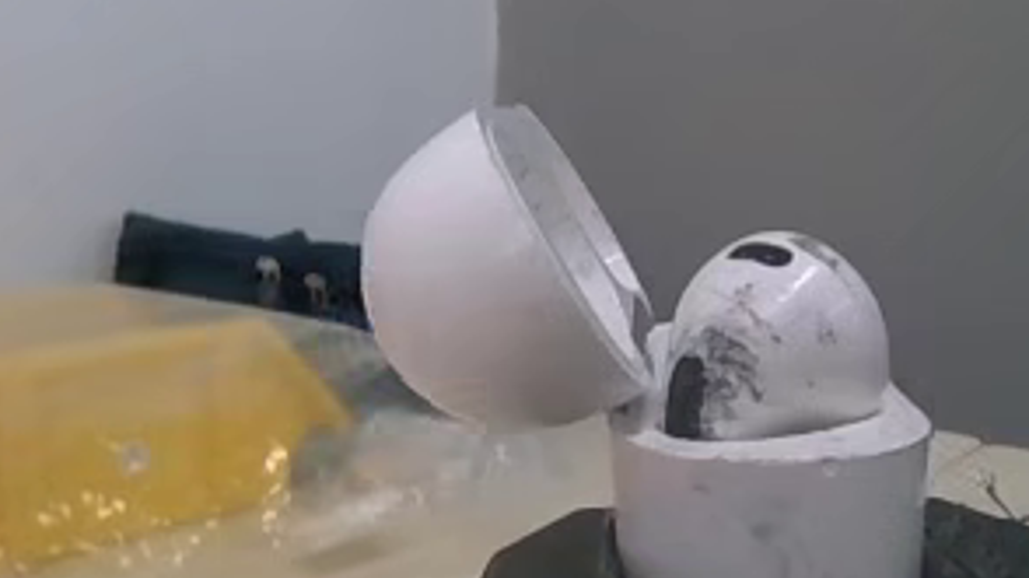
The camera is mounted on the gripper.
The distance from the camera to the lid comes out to 8 cm.
